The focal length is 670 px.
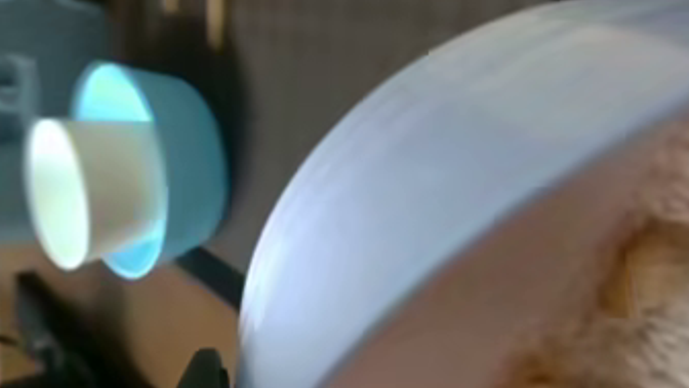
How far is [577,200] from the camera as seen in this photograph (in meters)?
0.123

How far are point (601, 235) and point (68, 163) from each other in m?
0.242

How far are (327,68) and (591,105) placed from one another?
0.220m

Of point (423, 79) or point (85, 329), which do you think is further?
point (85, 329)

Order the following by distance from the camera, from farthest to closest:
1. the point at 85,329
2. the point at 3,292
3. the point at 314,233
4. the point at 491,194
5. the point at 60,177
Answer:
1. the point at 3,292
2. the point at 85,329
3. the point at 60,177
4. the point at 314,233
5. the point at 491,194

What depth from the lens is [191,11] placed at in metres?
0.356

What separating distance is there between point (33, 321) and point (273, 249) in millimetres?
577

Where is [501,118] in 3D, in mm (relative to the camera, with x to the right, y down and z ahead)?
(17, -9, 80)

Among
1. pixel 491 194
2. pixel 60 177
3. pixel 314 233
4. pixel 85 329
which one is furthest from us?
pixel 85 329

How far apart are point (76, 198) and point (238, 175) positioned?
3.36 inches

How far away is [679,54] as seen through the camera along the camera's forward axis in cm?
7.2

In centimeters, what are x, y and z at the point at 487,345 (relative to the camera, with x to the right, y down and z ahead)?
(2.6, 2.9, 13.5)

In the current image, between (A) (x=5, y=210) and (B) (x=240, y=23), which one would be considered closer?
(B) (x=240, y=23)

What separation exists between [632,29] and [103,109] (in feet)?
1.113

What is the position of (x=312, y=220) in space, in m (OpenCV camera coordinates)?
(-0.005, 0.004, 0.093)

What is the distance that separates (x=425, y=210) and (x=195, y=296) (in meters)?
0.347

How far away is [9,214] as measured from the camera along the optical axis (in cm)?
42.7

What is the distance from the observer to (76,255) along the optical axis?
12.14 inches

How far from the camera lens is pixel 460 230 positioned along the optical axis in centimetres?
6.9

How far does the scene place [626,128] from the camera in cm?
6.4

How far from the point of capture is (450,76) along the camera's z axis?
0.317 ft

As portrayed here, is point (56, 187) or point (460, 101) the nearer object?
point (460, 101)

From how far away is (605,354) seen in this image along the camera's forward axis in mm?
138
